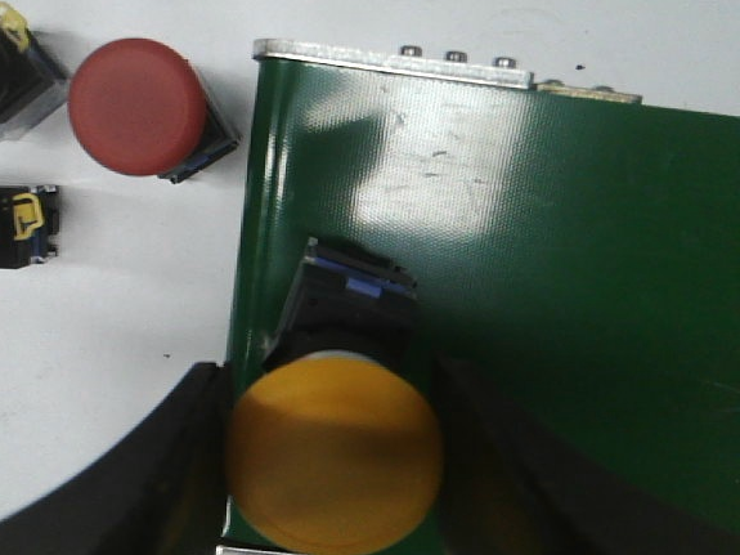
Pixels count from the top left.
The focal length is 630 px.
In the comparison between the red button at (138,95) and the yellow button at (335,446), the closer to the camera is the yellow button.
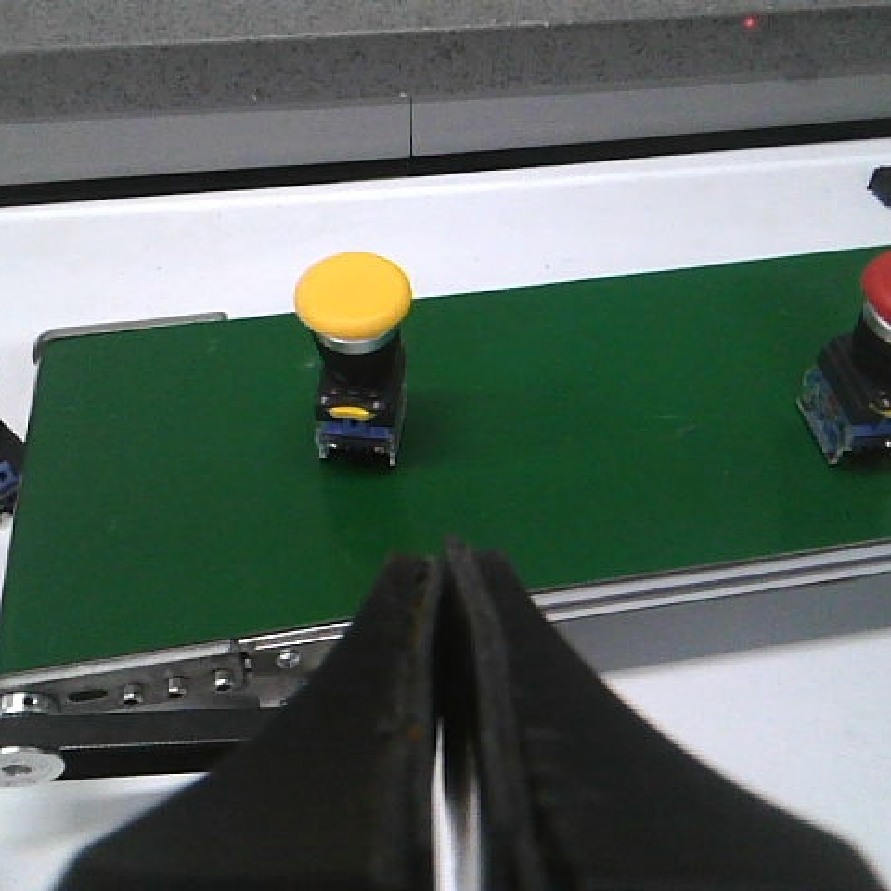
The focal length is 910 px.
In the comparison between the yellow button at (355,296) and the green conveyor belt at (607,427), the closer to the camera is the yellow button.
